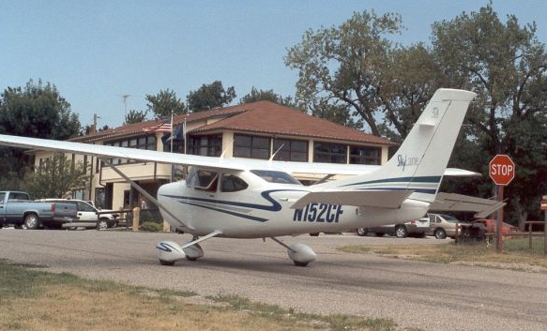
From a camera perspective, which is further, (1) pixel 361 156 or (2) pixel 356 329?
(1) pixel 361 156

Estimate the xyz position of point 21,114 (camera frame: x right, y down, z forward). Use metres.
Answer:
(-18.40, -3.69, 58.17)

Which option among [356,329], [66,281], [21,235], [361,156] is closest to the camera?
[356,329]

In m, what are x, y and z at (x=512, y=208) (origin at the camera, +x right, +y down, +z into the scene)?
(16.62, 3.00, 55.63)

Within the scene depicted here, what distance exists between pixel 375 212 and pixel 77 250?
7.91 meters

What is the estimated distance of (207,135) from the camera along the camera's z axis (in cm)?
5032

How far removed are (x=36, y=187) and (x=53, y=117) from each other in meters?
10.5

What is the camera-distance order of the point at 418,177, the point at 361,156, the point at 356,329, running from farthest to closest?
the point at 361,156, the point at 418,177, the point at 356,329

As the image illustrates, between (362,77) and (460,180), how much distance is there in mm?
14861

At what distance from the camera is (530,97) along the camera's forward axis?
183ft

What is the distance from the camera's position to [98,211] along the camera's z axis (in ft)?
131

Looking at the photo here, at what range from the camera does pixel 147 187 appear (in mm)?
54661

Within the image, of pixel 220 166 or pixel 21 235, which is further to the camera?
pixel 21 235

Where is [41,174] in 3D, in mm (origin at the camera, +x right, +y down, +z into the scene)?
(-15120, 612, 52058)

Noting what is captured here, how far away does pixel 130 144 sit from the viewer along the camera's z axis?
179 ft

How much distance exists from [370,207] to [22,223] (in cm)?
2501

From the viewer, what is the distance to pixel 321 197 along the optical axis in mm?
13739

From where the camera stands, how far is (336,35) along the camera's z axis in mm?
67499

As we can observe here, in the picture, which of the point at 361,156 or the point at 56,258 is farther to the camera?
the point at 361,156

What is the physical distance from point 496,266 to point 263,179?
21.0 feet

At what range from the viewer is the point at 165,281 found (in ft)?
42.0

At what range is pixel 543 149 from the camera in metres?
53.9

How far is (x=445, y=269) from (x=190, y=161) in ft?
20.3
